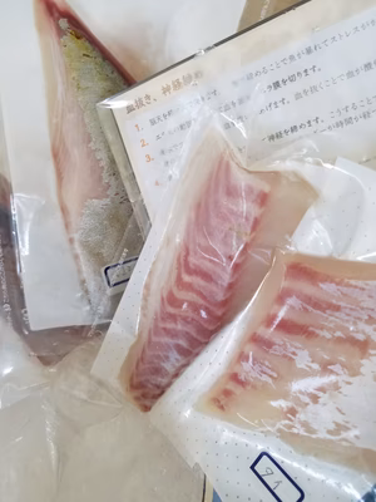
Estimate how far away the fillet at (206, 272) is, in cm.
21.7
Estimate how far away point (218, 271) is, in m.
0.202
